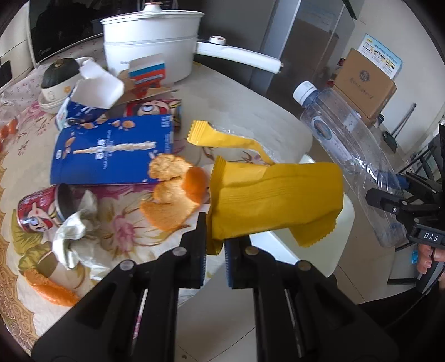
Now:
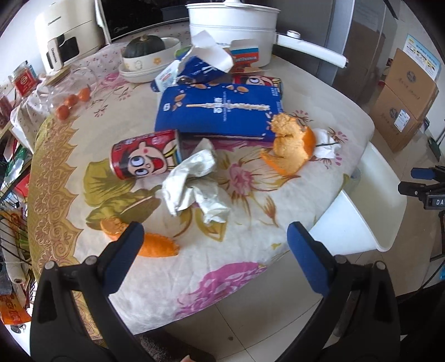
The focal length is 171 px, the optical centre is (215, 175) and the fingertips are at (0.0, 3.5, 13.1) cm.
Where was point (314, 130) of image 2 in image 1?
[206, 168]
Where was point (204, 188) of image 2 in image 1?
[81, 251]
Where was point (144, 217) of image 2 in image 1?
[52, 270]
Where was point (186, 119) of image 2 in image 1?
[73, 169]
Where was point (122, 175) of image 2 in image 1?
[29, 231]
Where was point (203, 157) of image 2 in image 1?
[74, 222]
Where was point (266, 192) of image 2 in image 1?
[148, 248]
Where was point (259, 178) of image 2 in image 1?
[142, 231]
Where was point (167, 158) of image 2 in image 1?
[52, 219]
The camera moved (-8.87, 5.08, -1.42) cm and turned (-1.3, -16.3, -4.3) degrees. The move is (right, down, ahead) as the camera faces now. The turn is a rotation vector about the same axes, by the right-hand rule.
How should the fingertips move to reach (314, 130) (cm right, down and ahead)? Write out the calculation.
Same point in image 1: (206, 168)
Lens distortion: too large to triangulate
Estimated depth ≈ 20.2 cm
Right of the camera ≈ 13.7 cm
Down from the camera ≈ -6.2 cm
Offset = (right, down, depth) - fingertips = (13.7, -6.2, 20.2) - (0.0, 3.5, 13.1) = (13.7, -9.7, 7.1) cm
Is that point where the fingertips would close? no
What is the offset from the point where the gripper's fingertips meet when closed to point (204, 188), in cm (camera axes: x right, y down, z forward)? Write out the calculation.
Same point in image 1: (81, 251)
Lens distortion: too large to triangulate
Estimated depth ≈ 16.7 cm
Right of the camera = (x - centre x) × depth / focal length = (204 - 215) × 16.7 / 171 = -1.1 cm
Down from the camera = (y - centre y) × depth / focal length = (188 - 175) × 16.7 / 171 = 1.3 cm
Offset = (right, down, depth) - fingertips = (-1.1, 1.3, 16.7) - (0.0, 3.5, 13.1) = (-1.1, -2.2, 3.6) cm
Is that point where the fingertips would close? no
